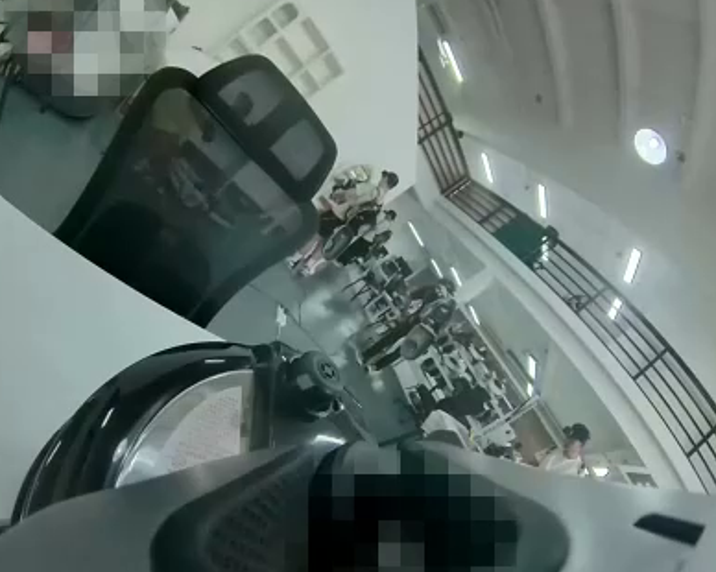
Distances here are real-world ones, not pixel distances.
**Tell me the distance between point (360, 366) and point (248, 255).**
The distance is about 337.0 cm.

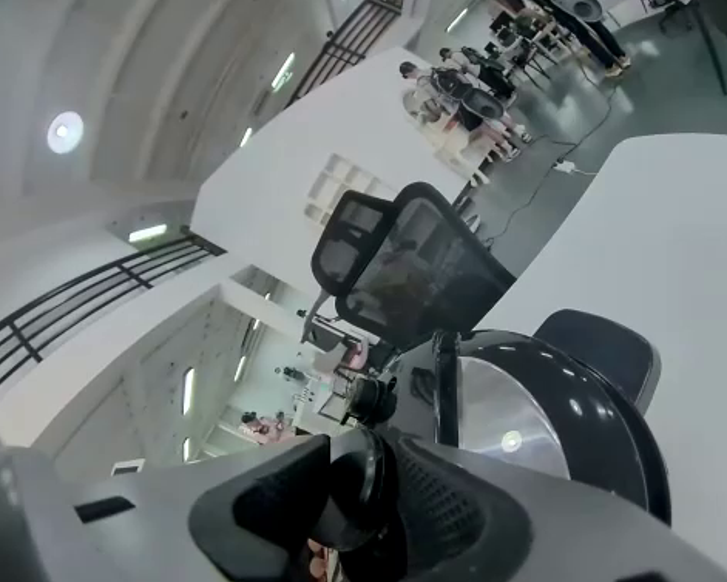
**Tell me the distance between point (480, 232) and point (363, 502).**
The distance is about 243.9 cm.

